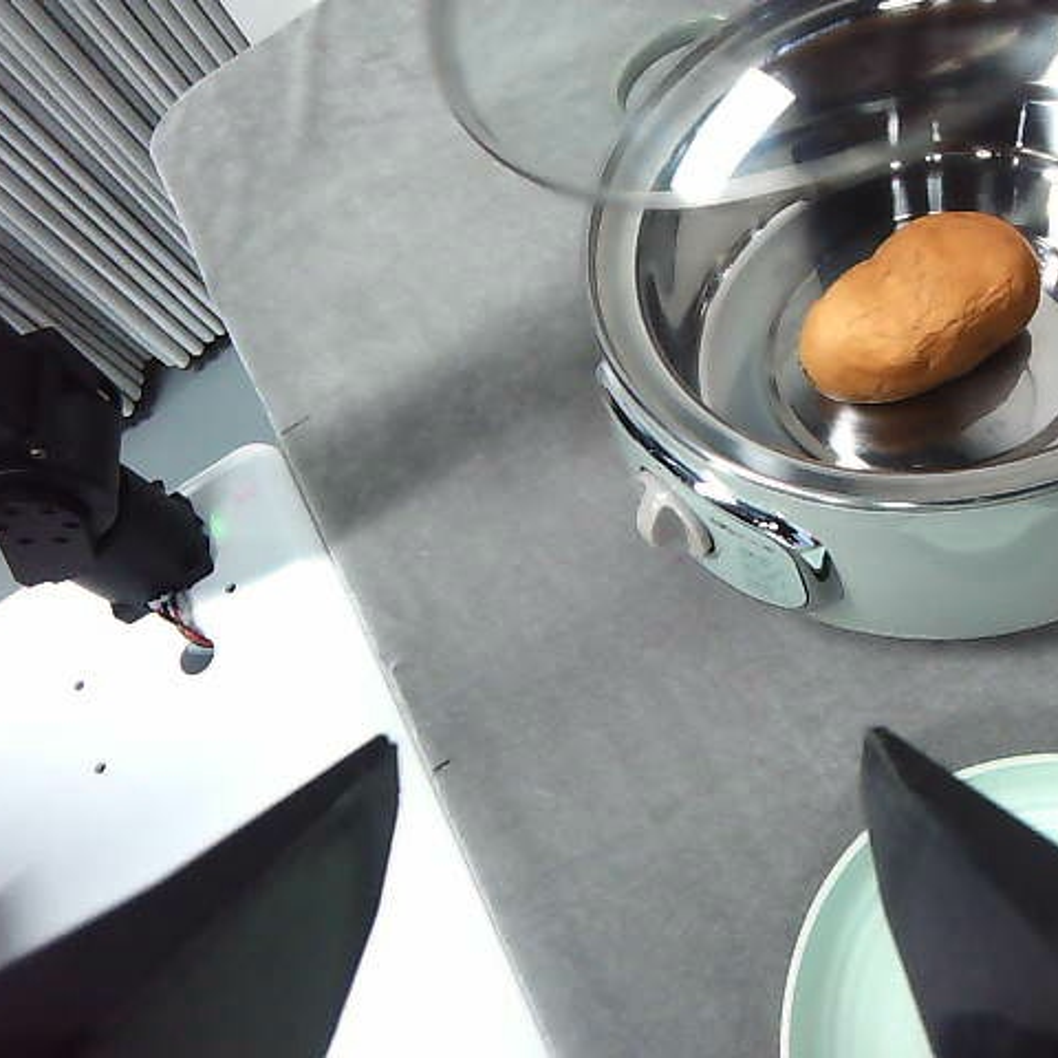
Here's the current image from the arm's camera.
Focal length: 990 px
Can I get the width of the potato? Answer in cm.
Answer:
~5.6 centimeters.
